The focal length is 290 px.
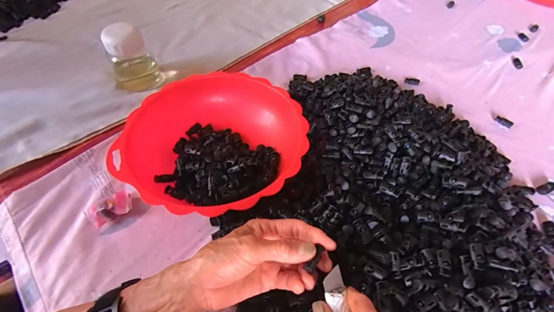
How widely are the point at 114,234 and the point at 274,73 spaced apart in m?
0.399

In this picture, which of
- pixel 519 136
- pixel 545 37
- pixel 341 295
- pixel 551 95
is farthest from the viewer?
pixel 545 37

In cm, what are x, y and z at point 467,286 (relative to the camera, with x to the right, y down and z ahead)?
(18.2, 12.4, 27.5)

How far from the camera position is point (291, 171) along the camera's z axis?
0.361 m

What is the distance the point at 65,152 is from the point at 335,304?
45.4 centimetres

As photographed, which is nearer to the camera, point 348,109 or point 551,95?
point 348,109

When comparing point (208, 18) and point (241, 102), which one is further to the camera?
point (208, 18)

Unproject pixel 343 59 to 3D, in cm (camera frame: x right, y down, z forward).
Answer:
(13.9, -20.3, 60.8)

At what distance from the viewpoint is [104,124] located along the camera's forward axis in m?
0.488

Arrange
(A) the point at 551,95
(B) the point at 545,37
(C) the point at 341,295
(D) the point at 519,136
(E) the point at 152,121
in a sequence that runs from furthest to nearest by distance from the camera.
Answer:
(B) the point at 545,37, (A) the point at 551,95, (D) the point at 519,136, (E) the point at 152,121, (C) the point at 341,295

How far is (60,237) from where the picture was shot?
0.371 meters

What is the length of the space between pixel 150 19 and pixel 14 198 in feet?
1.600

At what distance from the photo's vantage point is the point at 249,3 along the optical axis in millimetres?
773

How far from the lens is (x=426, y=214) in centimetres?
34.5

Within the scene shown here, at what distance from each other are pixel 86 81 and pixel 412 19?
756 millimetres

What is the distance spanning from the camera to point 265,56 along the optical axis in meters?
0.612

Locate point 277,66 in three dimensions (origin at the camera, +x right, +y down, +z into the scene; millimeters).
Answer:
(1, -185, 598)

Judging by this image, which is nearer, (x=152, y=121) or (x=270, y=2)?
(x=152, y=121)

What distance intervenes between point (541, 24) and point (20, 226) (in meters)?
1.152

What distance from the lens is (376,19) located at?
71.8cm

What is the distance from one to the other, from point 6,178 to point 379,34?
2.478ft

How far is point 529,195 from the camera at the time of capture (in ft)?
1.360

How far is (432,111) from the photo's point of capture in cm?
48.4
